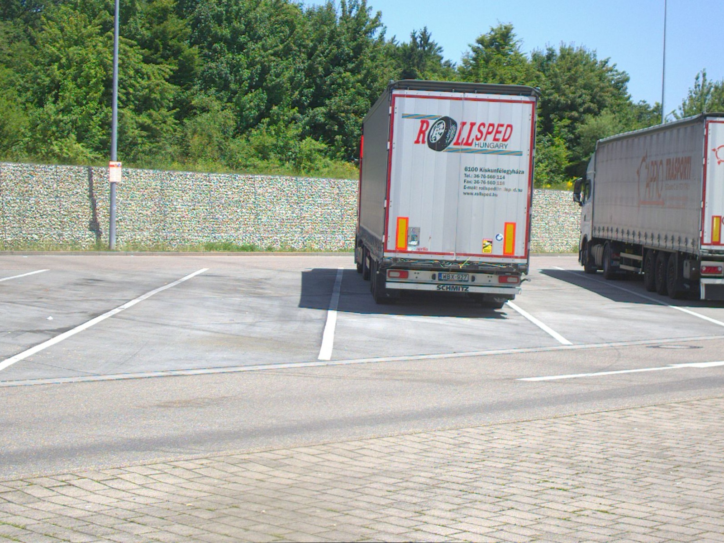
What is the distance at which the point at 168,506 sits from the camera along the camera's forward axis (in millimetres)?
7843

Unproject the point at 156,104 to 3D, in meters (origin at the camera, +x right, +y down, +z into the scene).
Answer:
(-7.05, -5.66, 53.05)

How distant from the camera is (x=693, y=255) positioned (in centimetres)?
3428

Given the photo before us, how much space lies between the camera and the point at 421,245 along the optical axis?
26628mm

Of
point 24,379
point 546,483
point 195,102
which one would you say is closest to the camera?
point 546,483

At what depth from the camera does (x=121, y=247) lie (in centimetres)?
4763

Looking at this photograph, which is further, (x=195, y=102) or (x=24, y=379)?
(x=195, y=102)

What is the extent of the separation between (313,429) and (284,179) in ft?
139

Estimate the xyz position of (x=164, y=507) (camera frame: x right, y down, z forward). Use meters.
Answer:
(-0.99, 1.18, 7.81)

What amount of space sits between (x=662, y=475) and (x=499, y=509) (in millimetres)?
1602

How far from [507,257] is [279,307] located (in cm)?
403

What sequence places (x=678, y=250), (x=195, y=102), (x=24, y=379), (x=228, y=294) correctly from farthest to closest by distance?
(x=195, y=102) → (x=678, y=250) → (x=228, y=294) → (x=24, y=379)

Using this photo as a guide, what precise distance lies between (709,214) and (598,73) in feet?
132

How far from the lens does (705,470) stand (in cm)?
939

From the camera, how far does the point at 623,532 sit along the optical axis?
753 cm

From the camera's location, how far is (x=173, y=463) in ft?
29.5

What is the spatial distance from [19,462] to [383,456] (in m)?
2.36

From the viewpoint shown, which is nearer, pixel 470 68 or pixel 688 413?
pixel 688 413

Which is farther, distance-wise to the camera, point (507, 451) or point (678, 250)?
point (678, 250)

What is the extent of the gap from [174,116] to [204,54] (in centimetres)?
390

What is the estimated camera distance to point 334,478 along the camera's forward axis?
8.84 m

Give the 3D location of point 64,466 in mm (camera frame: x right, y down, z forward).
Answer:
(-1871, 1219, 9735)

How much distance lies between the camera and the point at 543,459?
9.74 m
